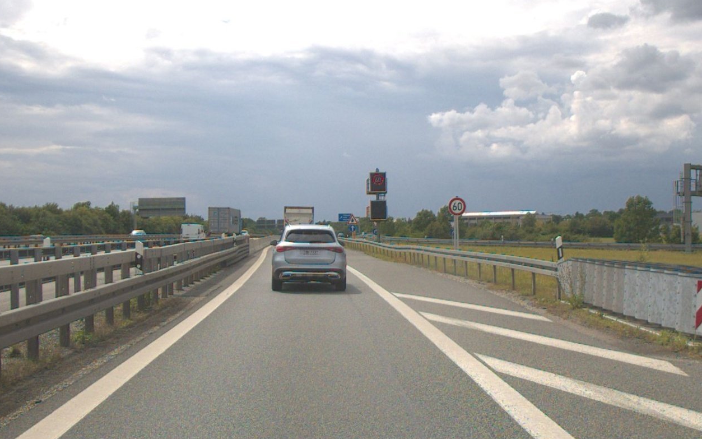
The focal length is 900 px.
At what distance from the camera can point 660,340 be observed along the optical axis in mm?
12571

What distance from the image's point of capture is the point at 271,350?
469 inches

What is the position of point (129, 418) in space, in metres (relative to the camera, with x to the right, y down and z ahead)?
(-1.82, 1.56, 7.41)

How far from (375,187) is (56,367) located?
66.7 m

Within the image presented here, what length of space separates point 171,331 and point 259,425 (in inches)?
276

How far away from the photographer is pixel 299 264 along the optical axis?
844 inches

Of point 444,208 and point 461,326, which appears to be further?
point 444,208

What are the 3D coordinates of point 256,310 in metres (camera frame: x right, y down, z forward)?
(-1.83, 1.70, 17.63)

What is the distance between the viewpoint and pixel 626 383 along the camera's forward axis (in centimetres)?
922

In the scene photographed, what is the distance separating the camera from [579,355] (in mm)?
11382

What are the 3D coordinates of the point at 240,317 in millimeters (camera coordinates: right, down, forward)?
(-1996, 1680, 16196)

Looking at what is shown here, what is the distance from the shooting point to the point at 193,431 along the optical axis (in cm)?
694

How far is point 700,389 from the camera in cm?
894

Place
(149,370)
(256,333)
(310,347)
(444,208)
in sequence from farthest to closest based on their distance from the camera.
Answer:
1. (444,208)
2. (256,333)
3. (310,347)
4. (149,370)

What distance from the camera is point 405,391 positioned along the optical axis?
8734mm

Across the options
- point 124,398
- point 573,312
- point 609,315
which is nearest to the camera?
point 124,398

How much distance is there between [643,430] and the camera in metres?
7.08

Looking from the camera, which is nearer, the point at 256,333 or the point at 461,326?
the point at 256,333

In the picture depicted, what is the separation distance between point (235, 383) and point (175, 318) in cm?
749

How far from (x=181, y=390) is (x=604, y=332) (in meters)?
7.97

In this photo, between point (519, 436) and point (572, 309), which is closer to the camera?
point (519, 436)

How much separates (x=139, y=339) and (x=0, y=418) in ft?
18.3

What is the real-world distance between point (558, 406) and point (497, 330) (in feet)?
20.7
